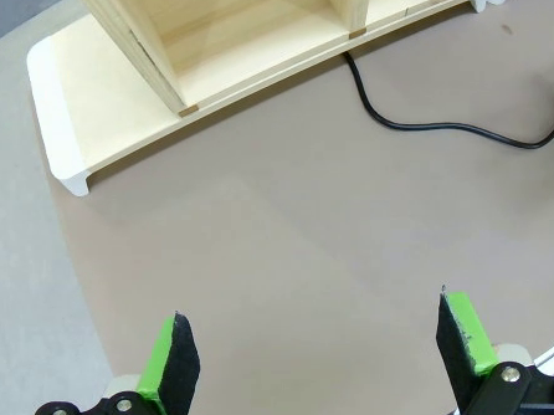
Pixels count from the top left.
Euclidean distance point (88,39) to point (194,142) (centimetres): 18.5
Euclidean distance point (206,221) to point (67,382) (centimetres): 114.4
Euclidean distance point (36,177) to point (286,305) (centimetres): 127.1
extra depth of point (36,177) over point (88,39) (centimetres): 91.3
nearer the camera, point (206,221) or point (67,382): point (206,221)
point (286,305) depth from viewpoint (centimetres): 45.9
sensor-to-point (206,122) distance (centimetres): 50.1
camera depth of point (194,142) (centimetres): 49.8
